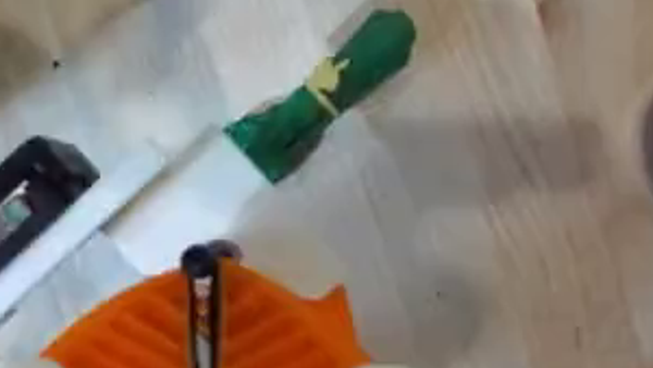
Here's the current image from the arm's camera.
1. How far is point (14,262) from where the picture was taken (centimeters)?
Approx. 17.8 cm
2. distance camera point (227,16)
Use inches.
Approx. 14.4 in
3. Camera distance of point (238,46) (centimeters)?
Approx. 36.6 cm
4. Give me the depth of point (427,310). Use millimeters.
Approx. 375 mm
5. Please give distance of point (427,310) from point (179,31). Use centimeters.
Approx. 17.1 cm
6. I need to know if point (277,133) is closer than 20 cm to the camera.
No
